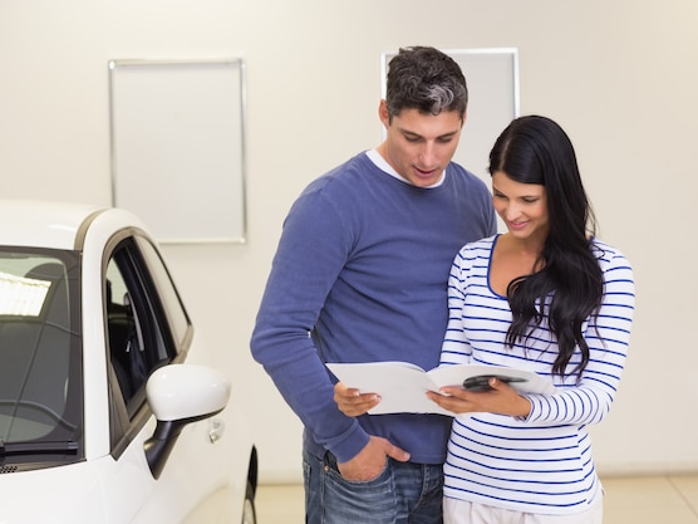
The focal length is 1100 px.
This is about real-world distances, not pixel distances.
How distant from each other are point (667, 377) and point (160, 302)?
10.8 feet

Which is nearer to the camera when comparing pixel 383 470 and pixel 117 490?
pixel 117 490

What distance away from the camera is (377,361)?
225 cm

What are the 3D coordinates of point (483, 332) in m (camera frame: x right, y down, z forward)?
(0.26, 0.14, 2.13)

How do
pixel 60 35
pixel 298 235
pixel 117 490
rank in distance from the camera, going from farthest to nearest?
pixel 60 35 → pixel 298 235 → pixel 117 490

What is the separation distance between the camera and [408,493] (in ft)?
7.49

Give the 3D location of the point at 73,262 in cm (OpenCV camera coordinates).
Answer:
(-56, 0, 223)

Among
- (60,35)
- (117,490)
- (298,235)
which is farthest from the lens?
(60,35)

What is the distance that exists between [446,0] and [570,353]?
3492 millimetres

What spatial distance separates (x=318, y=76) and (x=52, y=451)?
3563 mm

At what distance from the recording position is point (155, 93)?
5227 mm

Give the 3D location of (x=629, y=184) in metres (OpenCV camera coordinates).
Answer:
(1.35, -0.37, 5.30)

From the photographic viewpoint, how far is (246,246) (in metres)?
5.30

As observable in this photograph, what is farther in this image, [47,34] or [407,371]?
[47,34]

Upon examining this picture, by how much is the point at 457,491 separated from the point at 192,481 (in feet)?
1.84

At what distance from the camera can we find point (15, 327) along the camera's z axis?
6.97 feet

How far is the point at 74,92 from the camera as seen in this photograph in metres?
5.24

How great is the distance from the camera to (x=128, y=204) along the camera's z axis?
5250 millimetres

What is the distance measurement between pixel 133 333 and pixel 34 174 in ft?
9.11

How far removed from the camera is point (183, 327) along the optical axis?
3.14 m

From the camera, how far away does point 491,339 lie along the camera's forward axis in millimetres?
2121

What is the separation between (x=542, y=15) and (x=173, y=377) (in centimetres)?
368
